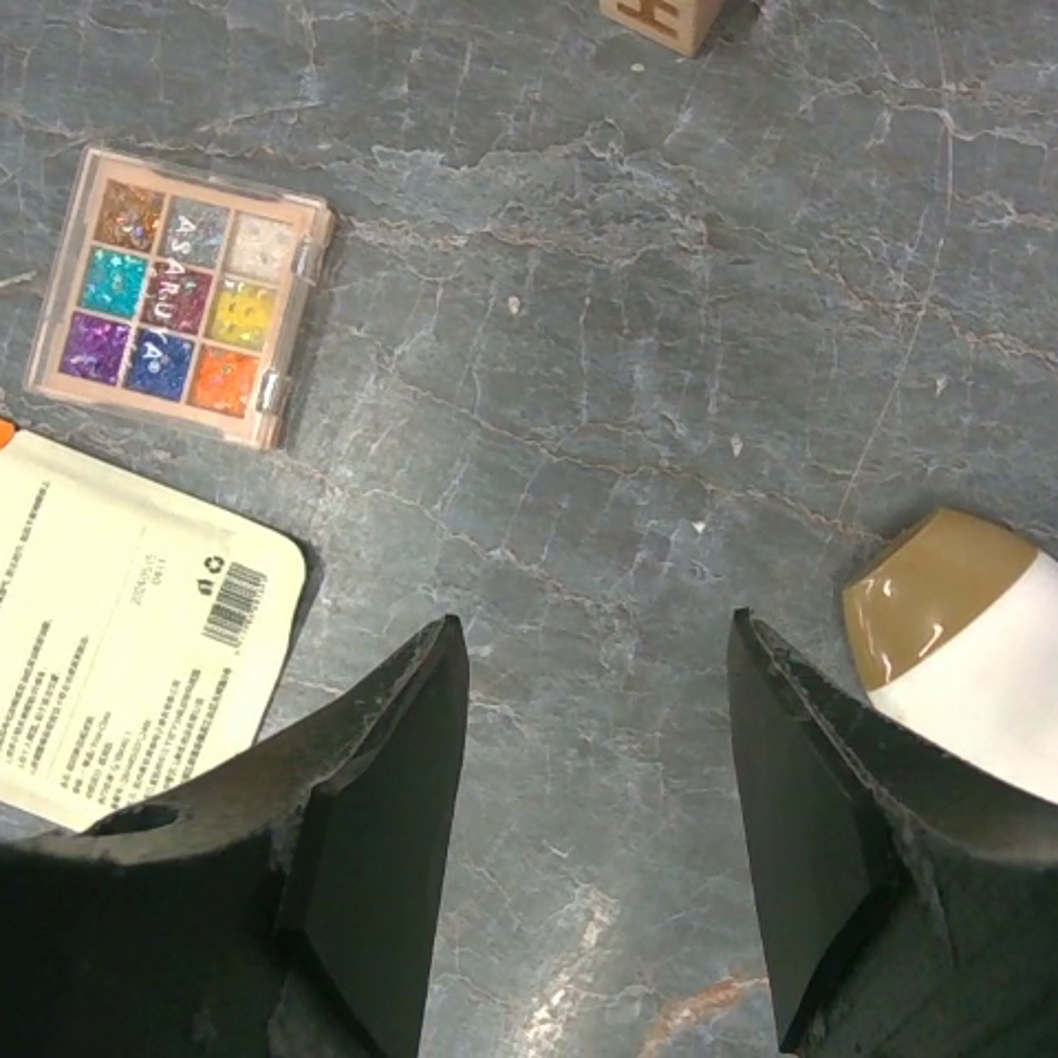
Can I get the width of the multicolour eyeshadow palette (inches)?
2.8

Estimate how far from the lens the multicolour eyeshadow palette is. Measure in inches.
10.4

